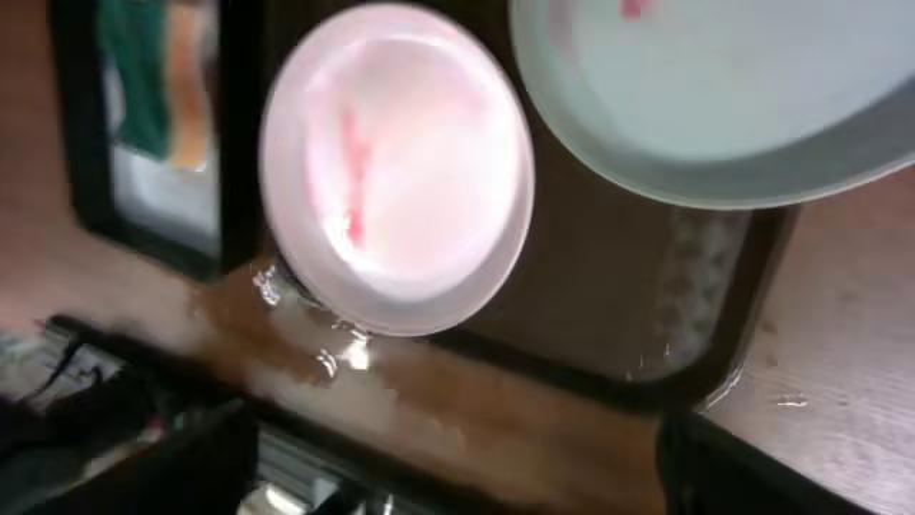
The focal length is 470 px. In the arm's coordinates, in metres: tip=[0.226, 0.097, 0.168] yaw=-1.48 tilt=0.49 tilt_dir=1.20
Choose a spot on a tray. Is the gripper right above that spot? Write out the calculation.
Tray: at (618, 319)
Spot straight below the gripper: (597, 258)
Gap right in the image ≈ 0.013 m
Gap up in the image ≈ -0.032 m
Image right, in the arm's axes = (cos(yaw), sin(yaw)) = (cos(-1.48), sin(-1.48)) = (0.091, -0.996)
Image up, in the arm's axes = (-sin(yaw), cos(yaw)) = (0.996, 0.091)
Move = gap right × image right + gap up × image up = 0.013 × (0.091, -0.996) + (-0.032) × (0.996, 0.091) = (-0.031, -0.016) m
Goal = tip + move = (0.226, 0.097) + (-0.031, -0.016) = (0.195, 0.081) m
Distance to move = √((-0.031)² + (-0.016)²) = 0.035 m
Lined up (within 0.02 m)? 0.035 ≥ 0.02, so no
